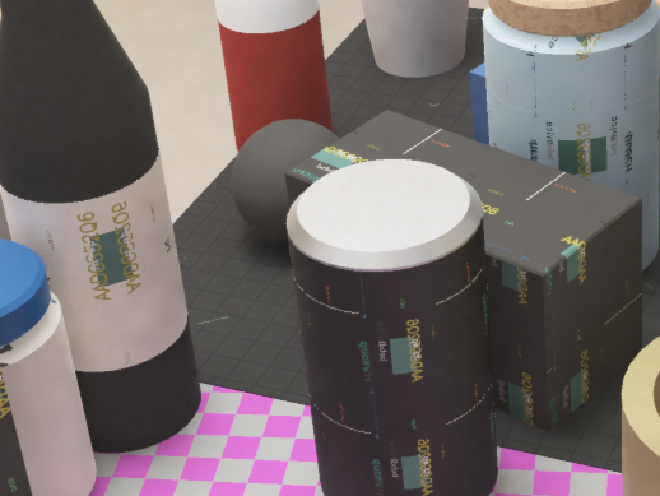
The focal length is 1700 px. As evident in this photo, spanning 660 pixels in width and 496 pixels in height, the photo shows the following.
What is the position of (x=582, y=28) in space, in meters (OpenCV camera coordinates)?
(0.097, -0.084, 0.653)

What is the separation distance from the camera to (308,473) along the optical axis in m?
0.645

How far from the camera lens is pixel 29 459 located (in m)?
0.608

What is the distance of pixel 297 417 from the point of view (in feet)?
2.212

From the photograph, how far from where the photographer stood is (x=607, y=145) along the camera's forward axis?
2.230 ft

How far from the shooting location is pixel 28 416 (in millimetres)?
599

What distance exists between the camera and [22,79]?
0.587m

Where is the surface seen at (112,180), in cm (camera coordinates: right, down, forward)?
(-7.7, -2.4, 60.3)

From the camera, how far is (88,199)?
23.74 inches

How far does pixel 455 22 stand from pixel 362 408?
1.185 feet

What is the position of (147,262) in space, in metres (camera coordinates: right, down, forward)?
(-0.067, 0.005, 0.628)

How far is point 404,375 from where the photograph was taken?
56.7cm

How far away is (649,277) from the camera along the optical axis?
2.392 feet
